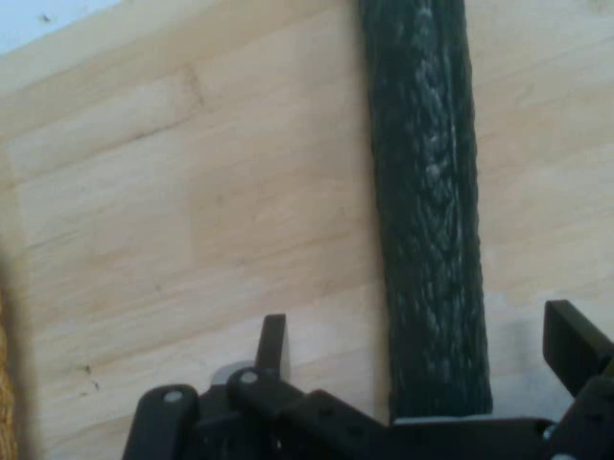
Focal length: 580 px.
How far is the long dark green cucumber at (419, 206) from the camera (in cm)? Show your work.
Real size ≈ 3.3 cm
Edge pixels: (378, 210), (477, 202)
Apparent size = √((477 − 378)² + (210 − 202)²) = 99 px
Distance from the camera = focal length × real size / apparent size = 580 × 3.3 / 99 = 19.3 cm
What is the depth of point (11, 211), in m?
0.275
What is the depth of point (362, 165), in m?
0.237
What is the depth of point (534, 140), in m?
0.222
